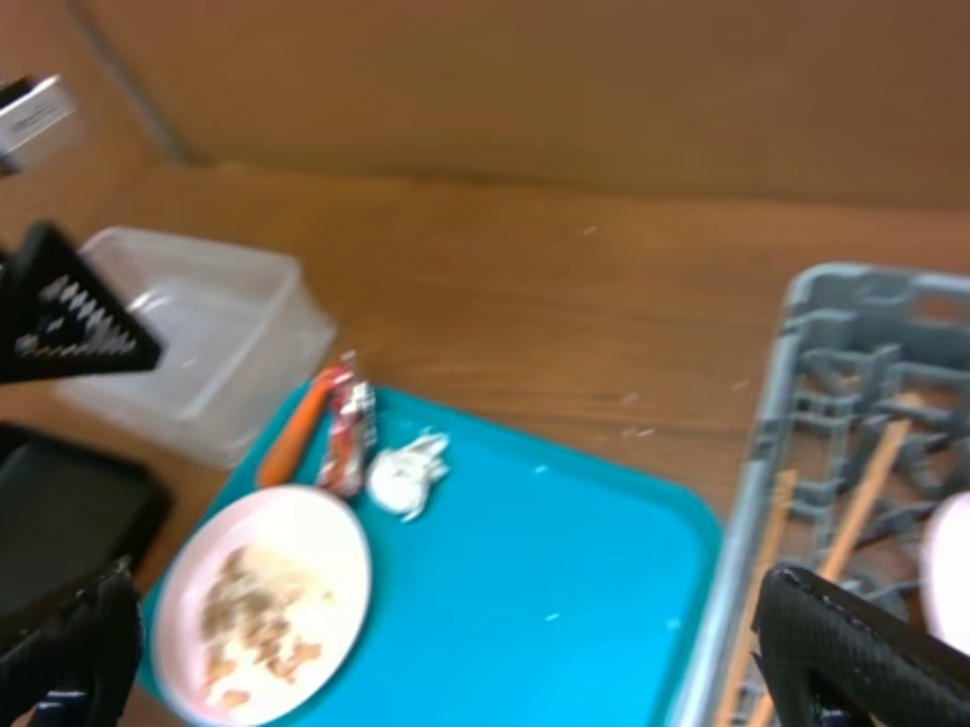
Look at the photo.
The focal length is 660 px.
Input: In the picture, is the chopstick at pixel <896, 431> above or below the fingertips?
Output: Above.
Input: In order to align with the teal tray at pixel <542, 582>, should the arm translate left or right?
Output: Right.
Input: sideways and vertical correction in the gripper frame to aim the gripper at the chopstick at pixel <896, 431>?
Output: Right 24.8 centimeters and down 11.5 centimeters.
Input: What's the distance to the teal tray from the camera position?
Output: Roughly 48.1 centimeters.
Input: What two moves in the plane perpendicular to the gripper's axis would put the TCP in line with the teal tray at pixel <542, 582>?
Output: Right 6.7 centimeters and down 27.6 centimeters.
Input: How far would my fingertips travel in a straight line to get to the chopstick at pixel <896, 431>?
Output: Roughly 36.6 centimeters.
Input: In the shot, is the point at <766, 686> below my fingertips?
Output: Yes.
